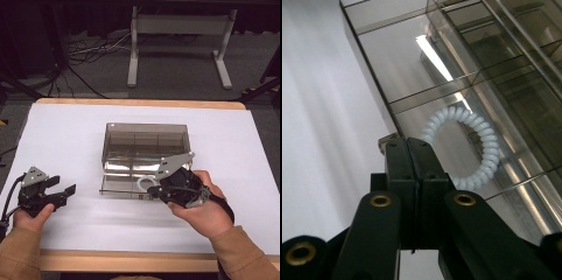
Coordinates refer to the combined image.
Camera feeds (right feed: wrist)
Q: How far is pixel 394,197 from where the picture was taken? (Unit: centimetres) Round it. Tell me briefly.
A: From where the picture was taken, pixel 394,197 is about 7cm away.
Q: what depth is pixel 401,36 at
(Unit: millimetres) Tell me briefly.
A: Pixel 401,36 appears at a camera distance of 282mm.
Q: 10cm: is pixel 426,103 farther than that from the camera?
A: yep
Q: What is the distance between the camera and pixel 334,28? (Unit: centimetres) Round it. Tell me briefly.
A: Pixel 334,28 sits 27cm from the camera.
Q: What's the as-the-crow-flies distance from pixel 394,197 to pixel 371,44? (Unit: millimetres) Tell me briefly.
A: The distance of pixel 394,197 from pixel 371,44 is about 237mm.
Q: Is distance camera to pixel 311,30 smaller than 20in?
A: yep
